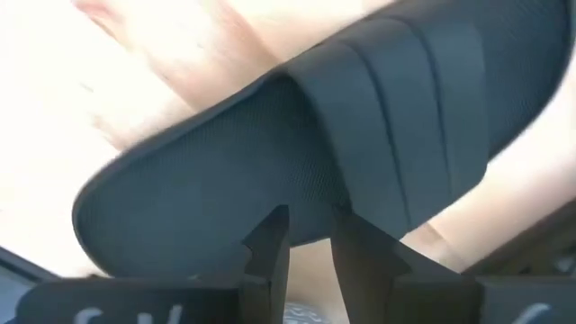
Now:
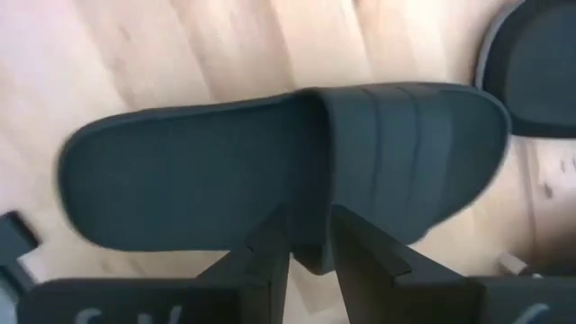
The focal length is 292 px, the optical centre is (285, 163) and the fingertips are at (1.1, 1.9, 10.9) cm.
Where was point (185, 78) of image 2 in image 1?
[161, 103]
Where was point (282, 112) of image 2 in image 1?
[266, 99]
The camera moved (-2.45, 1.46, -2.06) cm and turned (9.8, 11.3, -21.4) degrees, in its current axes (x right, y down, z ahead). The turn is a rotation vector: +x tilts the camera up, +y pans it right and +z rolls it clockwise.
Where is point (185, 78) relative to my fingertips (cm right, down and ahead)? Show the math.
Match in image 1: (161, 103)
Lens distortion: small
Corrected for the turn = (161, 103) rotated by (-9.8, -11.3, 21.4) degrees = (118, 95)
Shift in x = 118 − 185 = -67 px
Pixels from centre = 118 − 285 = -167 px
Depth = (focal length × move right − pixels from centre × move ahead) / shift = (292 × (-2.45) − (-167) × (-2.06)) / (-67) = (-715.4 − 344.02) / (-67) = -1059.42 / (-67) = 15.8 cm
Right of the camera = (x − centre x) × depth / focal length = (185 − 285) × 15.8 / 292 = -5.4 cm
Down from the camera = (y − centre y) × depth / focal length = (78 − 163) × 15.8 / 292 = -4.6 cm
From the fingertips = (right, down, depth) − fingertips = (-5.4, -4.6, 15.8) − (1.1, 1.9, 10.9) = (-6.5, -6.5, 4.9) cm
Between the fingers? no
